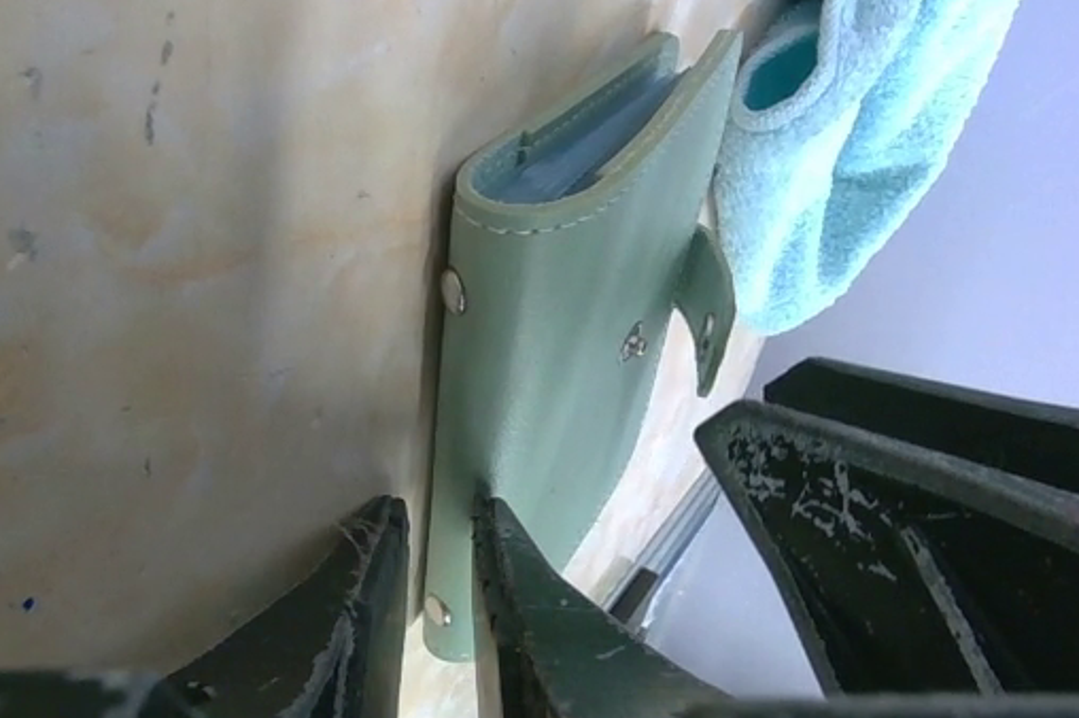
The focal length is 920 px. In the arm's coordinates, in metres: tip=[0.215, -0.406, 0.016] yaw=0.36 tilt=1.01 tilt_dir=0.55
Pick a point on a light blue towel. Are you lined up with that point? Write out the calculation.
Light blue towel: at (863, 73)
Where the gripper would land if lowered vertically: (399, 501)
Error right in the picture ≈ 0.154 m
Error up in the picture ≈ 0.029 m
Picture right, in the arm's axes = (cos(yaw), sin(yaw)) = (cos(0.36), sin(0.36)) = (0.936, 0.352)
Picture up, in the arm's axes = (-sin(yaw), cos(yaw)) = (-0.352, 0.936)
Move = error right × picture right + error up × picture up = 0.154 × (0.936, 0.352) + 0.029 × (-0.352, 0.936) = (0.134, 0.081) m
Goal = tip + move = (0.215, -0.406) + (0.134, 0.081) = (0.349, -0.325) m
Distance to move = √(0.134² + 0.081²) = 0.157 m
Lined up (within 0.02 m)? 0.157 ≥ 0.02, so no
